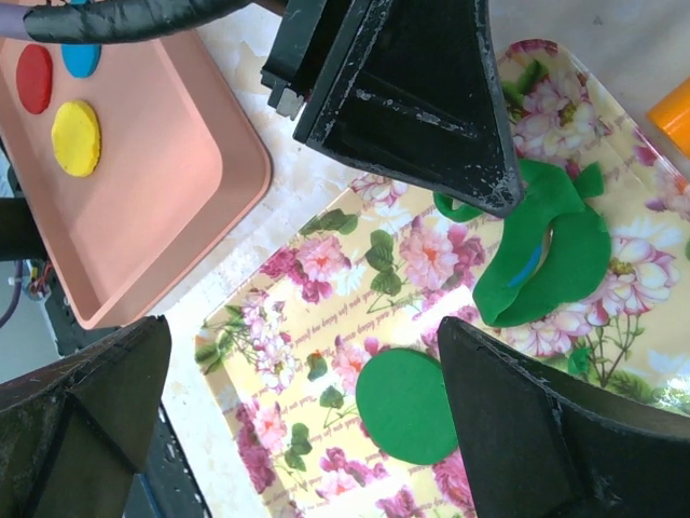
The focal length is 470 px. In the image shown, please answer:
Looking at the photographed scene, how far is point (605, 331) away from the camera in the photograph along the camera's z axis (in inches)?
8.20

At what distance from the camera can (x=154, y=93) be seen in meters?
0.340

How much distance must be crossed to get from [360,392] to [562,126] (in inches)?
6.77

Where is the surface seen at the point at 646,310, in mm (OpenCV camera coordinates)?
(124, 21, 200)

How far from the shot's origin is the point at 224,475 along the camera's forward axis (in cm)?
35.7

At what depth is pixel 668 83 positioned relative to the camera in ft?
0.632

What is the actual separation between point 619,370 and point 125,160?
357mm

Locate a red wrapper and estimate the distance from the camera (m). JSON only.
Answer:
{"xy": [35, 78], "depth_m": 0.415}

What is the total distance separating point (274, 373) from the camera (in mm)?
314

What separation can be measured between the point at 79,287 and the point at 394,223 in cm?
29.9

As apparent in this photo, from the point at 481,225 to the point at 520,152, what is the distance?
0.037m

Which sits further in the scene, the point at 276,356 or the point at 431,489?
the point at 276,356

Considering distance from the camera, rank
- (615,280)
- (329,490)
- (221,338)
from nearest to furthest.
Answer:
1. (615,280)
2. (329,490)
3. (221,338)

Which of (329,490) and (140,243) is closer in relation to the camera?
(329,490)

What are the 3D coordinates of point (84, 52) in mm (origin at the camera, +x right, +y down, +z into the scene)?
(-215, -170, 369)

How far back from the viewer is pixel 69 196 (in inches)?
16.29

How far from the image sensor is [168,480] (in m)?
0.393

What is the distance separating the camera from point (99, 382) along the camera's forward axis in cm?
9.6
